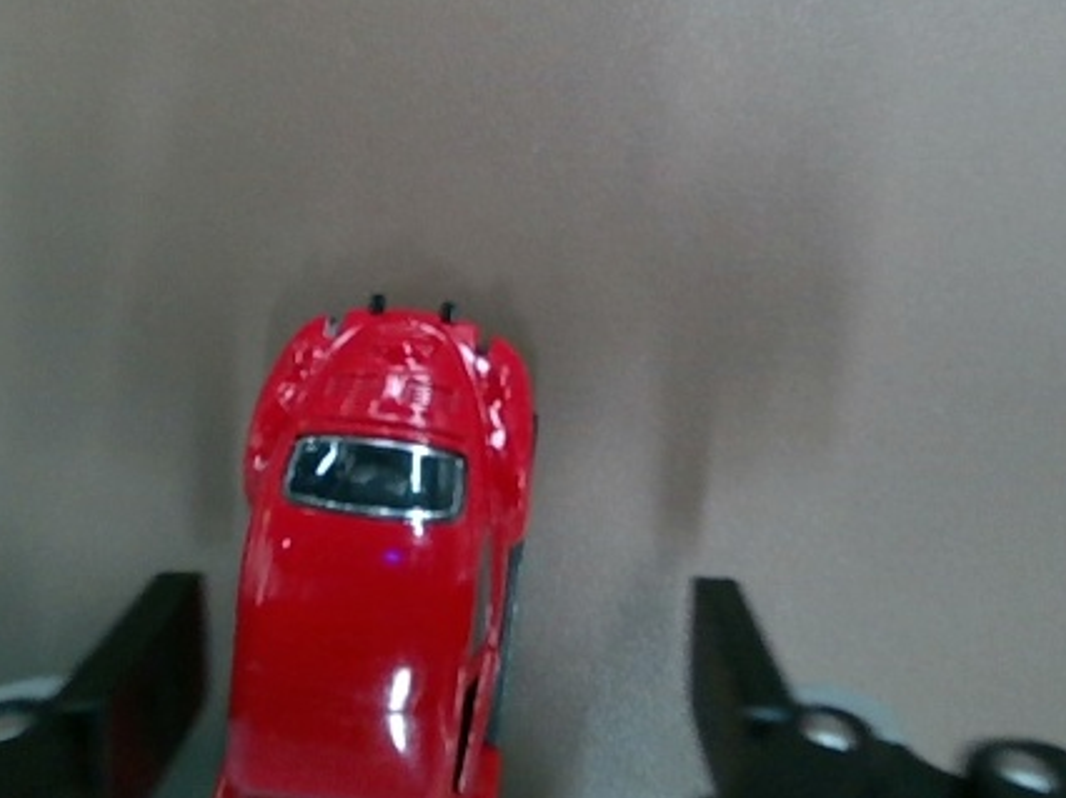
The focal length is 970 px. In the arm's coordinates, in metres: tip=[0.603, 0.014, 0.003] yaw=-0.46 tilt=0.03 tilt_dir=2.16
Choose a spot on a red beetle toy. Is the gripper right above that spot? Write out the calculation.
Red beetle toy: pixel (376, 619)
Going straight down, the gripper lands at: (455, 611)
Error right in the picture ≈ -0.007 m
Error up in the picture ≈ 0.018 m
Picture right, in the arm's axes = (cos(yaw), sin(yaw)) = (cos(-0.46), sin(-0.46)) = (0.896, -0.444)
Picture up, in the arm's axes = (-sin(yaw), cos(yaw)) = (0.444, 0.896)
Move = error right * picture right + error up * picture up = -0.007 * (0.896, -0.444) + 0.018 * (0.444, 0.896) = (0.002, 0.019) m
Target = tip + move = (0.603, 0.014) + (0.002, 0.019) = (0.605, 0.033) m
Distance to move = sqrt(0.002^2 + 0.019^2) = 0.019 m
Lined up (within 0.02 m)? 0.019 < 0.02, so yes
